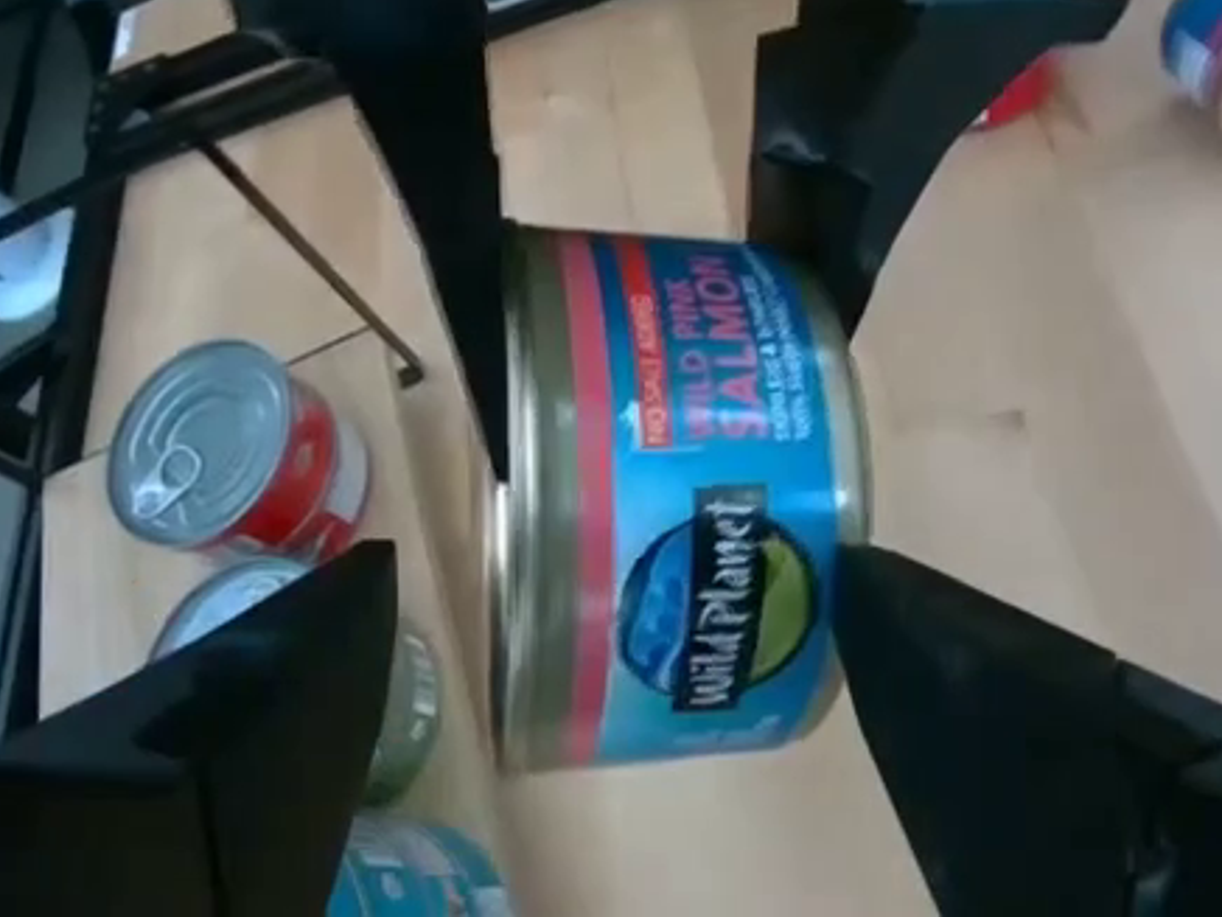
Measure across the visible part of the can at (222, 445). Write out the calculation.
True span ≈ 10.1 cm
Edge pixels: (112, 435), (369, 460)
Span in pixels = √((369 - 112)² + (460 - 435)²) = 258 px
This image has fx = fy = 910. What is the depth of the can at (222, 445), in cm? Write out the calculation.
Distance = focal length · true span / span in pixels = 910 · 10.1 / 258 = 35.6 cm
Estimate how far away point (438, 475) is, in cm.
42.9
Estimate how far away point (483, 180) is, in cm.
11.8
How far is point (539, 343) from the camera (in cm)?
10.7
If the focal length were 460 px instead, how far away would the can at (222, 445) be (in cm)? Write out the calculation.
Distance = focal length · true span / span in pixels = 460 · 10.1 / 258 = 18.0 cm
